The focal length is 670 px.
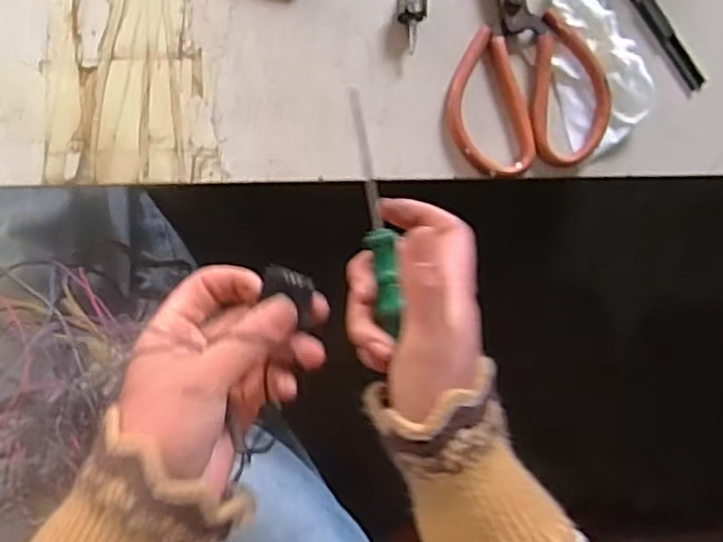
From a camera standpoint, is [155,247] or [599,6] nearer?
[599,6]

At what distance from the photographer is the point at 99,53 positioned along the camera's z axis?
1.330ft

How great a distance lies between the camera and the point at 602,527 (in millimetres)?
1013

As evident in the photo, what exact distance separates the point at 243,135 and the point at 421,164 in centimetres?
11.9

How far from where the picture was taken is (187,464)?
0.298 m

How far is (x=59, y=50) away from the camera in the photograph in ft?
1.313

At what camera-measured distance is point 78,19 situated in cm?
40.2

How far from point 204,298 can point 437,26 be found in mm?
243

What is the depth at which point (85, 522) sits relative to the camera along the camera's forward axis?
0.929 ft

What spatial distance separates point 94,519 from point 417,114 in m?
0.309

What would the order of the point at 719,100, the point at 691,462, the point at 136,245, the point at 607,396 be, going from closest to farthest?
the point at 719,100
the point at 136,245
the point at 691,462
the point at 607,396

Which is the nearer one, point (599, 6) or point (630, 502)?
point (599, 6)

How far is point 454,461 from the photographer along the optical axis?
0.313 meters

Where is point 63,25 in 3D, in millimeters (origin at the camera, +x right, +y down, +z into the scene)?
(-189, -155, 400)

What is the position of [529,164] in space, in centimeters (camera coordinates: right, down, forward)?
(10.8, -7.0, 45.3)

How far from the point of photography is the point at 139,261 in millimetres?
592

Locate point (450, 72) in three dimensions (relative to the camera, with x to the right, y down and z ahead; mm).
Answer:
(57, -131, 447)

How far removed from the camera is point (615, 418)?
1005 millimetres

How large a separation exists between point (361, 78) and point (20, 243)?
297mm

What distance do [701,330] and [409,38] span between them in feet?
2.199

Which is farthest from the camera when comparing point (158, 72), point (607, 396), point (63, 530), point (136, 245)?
point (607, 396)

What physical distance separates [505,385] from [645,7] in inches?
28.68
